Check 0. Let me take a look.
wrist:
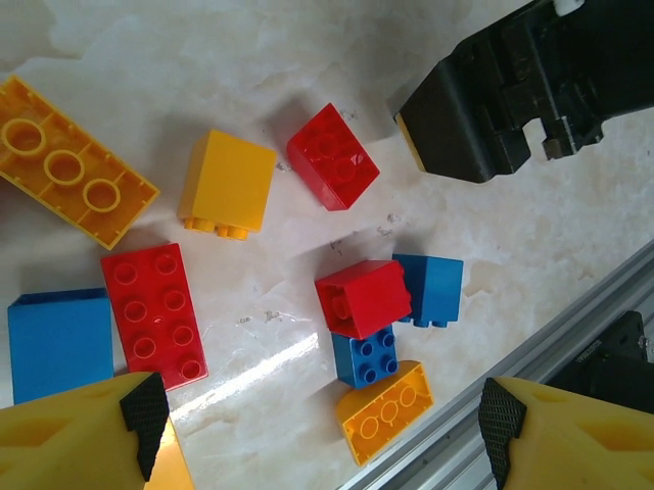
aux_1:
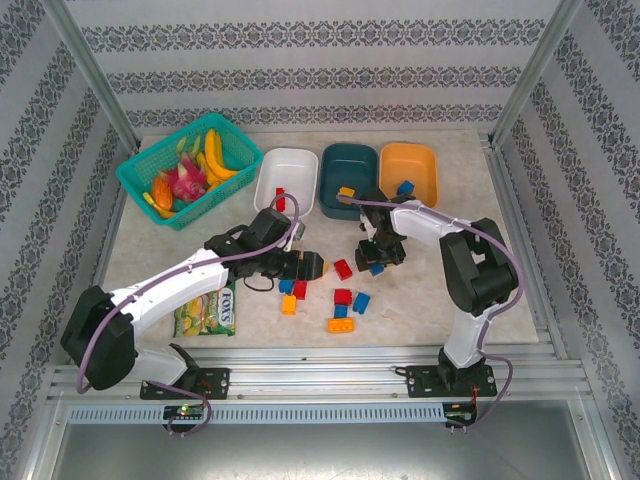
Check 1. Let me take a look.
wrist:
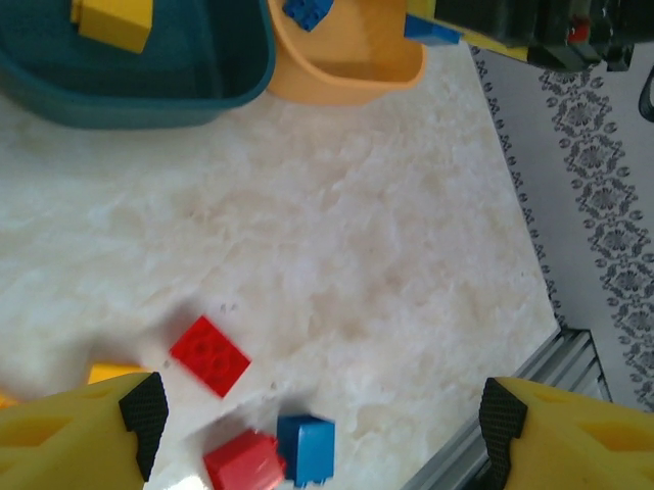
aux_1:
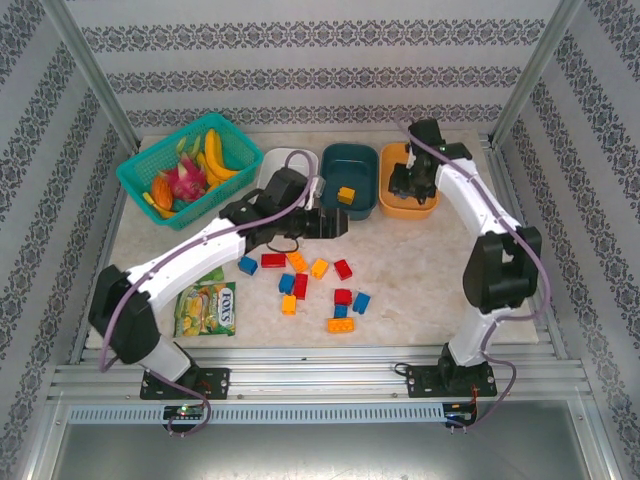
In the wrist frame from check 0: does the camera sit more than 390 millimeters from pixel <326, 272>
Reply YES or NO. NO.
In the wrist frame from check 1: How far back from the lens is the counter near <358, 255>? About 371 millimeters.
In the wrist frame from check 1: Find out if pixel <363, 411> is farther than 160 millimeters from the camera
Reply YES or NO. YES.
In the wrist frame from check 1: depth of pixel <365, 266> About 374 millimeters.
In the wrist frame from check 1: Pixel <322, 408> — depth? About 326 millimeters.
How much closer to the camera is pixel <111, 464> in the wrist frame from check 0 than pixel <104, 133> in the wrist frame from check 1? 191 millimeters.
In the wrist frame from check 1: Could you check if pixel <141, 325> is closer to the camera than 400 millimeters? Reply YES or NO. YES.
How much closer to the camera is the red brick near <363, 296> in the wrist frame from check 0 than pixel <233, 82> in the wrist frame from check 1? 86 millimeters.
